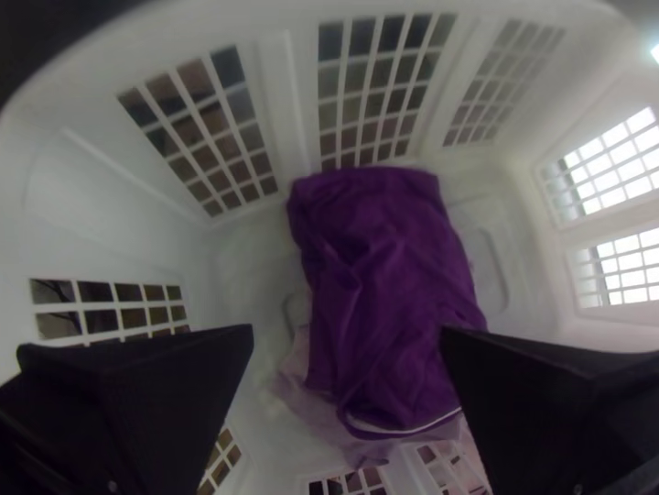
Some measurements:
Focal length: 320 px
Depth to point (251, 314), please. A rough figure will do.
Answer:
31 cm
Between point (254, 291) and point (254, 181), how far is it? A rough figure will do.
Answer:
11 cm
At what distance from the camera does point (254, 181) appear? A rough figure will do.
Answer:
28 cm
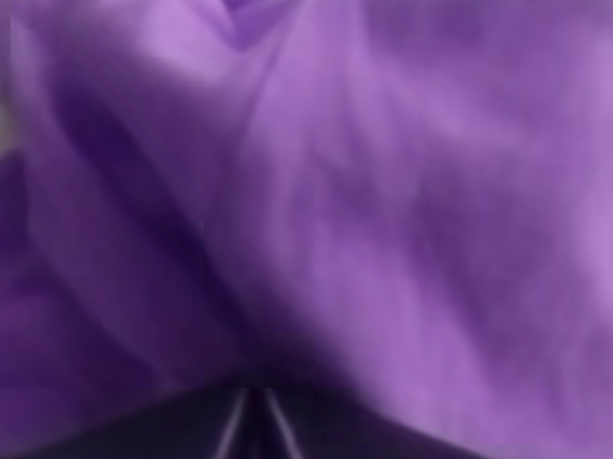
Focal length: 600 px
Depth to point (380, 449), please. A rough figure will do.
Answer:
6 cm
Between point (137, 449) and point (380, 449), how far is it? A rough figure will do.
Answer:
3 cm
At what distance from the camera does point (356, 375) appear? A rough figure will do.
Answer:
8 cm
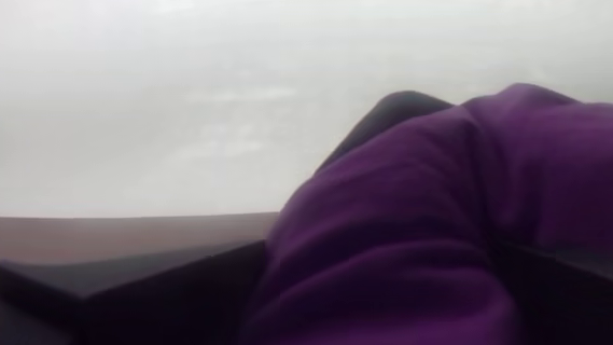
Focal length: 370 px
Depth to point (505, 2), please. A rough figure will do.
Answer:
38 cm
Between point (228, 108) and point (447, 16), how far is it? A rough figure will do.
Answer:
30 cm
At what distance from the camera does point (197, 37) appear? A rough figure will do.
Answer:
42 cm
